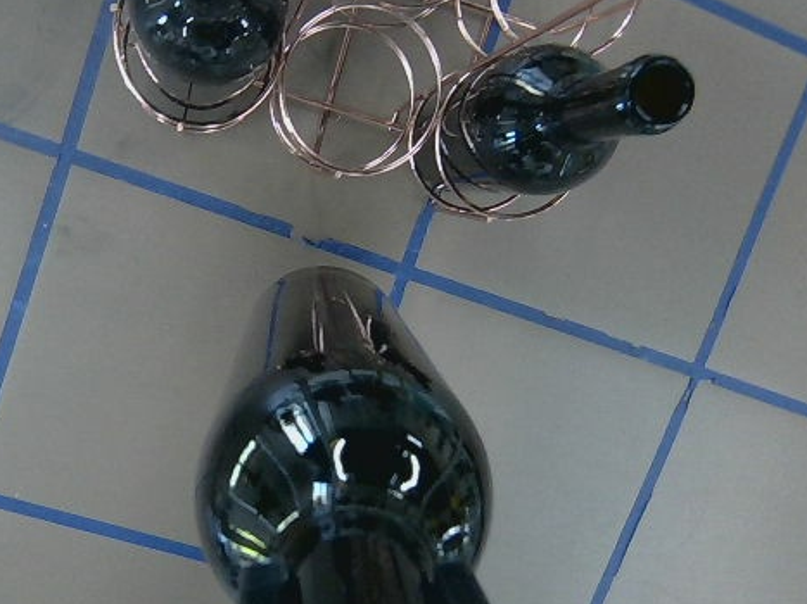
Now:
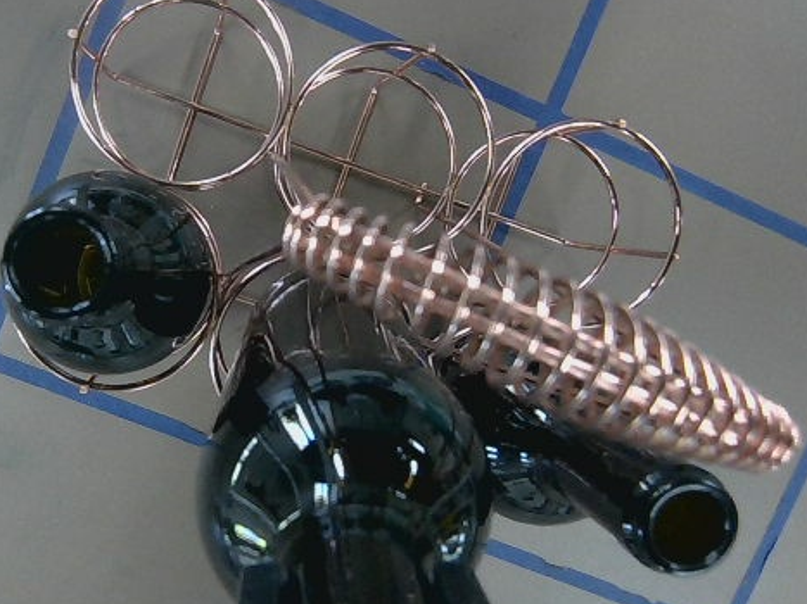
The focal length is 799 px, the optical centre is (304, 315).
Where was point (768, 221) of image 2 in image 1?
[715, 12]
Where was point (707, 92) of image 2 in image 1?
out of view
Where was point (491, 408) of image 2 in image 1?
[508, 95]
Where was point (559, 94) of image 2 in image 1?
out of view
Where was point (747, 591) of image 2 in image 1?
[713, 334]
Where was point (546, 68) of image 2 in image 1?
out of view
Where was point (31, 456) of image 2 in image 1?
[113, 240]
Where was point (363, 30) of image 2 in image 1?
out of view
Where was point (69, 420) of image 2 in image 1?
[144, 207]
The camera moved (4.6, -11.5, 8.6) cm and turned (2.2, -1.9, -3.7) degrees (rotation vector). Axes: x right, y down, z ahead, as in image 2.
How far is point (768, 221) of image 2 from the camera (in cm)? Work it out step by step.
In image 1: (715, 12)
Lens distortion: small
Without the rotation = (715, 12) rotated by (-2.2, 1.9, 3.7) degrees = (761, 69)
Shift in y = 69 − 221 = -152 px
Pixels from centre = 69 − 315 = -246 px
Depth = (focal length × move down − pixels from centre × move ahead) ÷ shift = (799 × (-11.5) − (-246) × 8.6) ÷ (-152) = (-9188.5 − (-2115.6)) ÷ (-152) = -7072.9 ÷ (-152) = 46.5 cm
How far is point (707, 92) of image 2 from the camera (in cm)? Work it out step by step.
In image 1: out of view, so can't triangulate
Depth ≈ 44.2 cm
